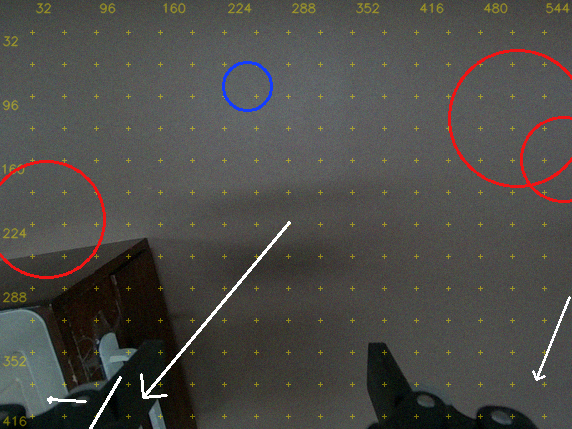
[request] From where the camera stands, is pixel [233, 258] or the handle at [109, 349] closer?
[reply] the handle at [109, 349]
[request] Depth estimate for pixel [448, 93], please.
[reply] 0.451 m
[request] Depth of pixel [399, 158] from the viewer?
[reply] 0.471 m
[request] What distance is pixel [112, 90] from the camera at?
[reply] 0.449 m
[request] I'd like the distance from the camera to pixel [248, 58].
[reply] 0.440 m
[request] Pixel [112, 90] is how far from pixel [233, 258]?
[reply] 0.277 m
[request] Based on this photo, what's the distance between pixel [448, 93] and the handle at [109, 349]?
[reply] 0.506 m
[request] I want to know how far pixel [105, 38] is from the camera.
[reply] 0.434 m
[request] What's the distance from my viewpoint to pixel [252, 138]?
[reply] 0.464 m
